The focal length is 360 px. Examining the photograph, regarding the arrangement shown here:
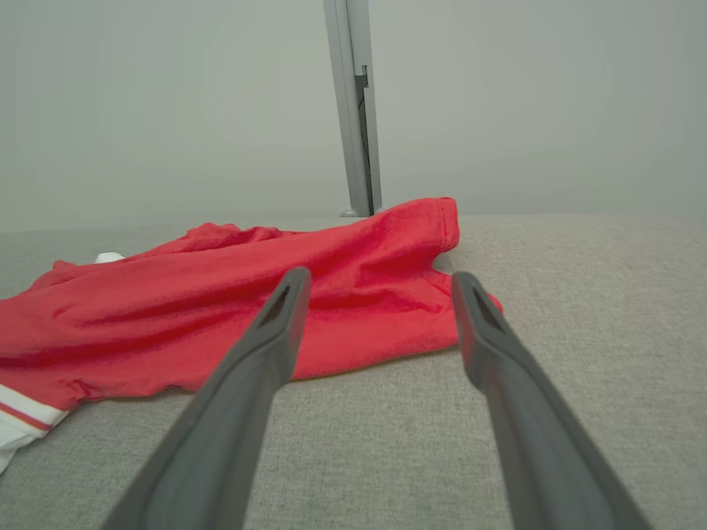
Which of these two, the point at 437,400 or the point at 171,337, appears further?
the point at 171,337

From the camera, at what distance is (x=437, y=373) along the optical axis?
0.209 metres

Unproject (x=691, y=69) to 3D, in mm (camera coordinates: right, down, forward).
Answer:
(507, -295, 476)

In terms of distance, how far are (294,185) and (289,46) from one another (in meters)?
0.236

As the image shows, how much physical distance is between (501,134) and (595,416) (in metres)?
0.525

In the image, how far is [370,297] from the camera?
0.251m

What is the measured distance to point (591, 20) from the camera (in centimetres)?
47.6

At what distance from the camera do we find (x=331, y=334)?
238 mm

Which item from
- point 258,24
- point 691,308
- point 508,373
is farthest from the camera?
point 258,24

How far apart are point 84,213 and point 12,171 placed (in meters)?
0.172

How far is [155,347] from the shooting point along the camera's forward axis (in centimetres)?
24.9

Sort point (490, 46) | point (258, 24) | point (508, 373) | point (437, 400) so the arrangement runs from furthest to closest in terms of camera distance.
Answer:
point (258, 24)
point (490, 46)
point (437, 400)
point (508, 373)

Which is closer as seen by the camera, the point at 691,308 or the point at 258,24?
the point at 691,308

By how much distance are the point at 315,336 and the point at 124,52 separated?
685 millimetres

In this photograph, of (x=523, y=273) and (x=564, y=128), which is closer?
(x=523, y=273)

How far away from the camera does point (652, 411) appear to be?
0.563 ft

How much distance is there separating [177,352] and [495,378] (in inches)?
8.92

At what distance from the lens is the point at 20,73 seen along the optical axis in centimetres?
69.1

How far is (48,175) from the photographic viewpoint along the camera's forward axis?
2.654 ft

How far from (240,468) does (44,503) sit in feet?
0.636

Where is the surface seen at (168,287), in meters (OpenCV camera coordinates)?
(-0.127, 0.015, 0.258)

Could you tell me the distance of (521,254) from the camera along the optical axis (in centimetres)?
30.8

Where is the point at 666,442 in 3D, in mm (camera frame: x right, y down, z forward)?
(152, 87, 158)
